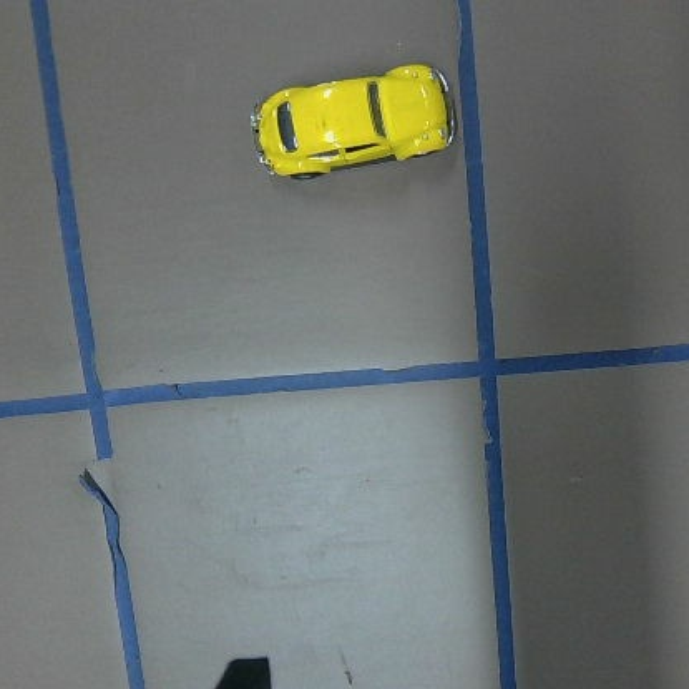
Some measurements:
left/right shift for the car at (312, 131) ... 3 in left
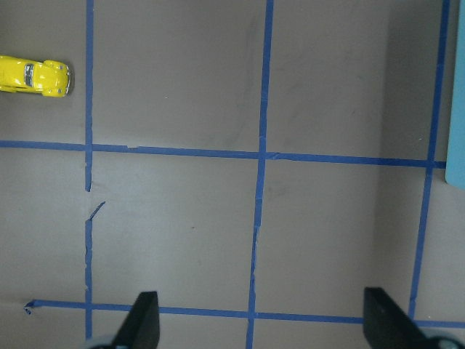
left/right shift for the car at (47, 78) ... 10 in left
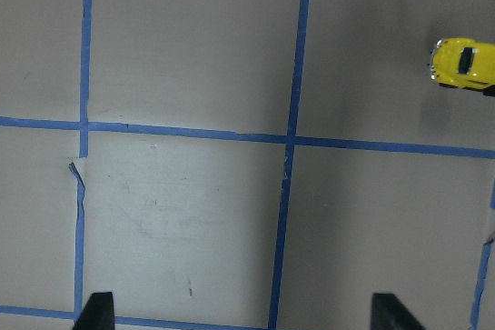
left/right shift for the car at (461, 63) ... 9 in right
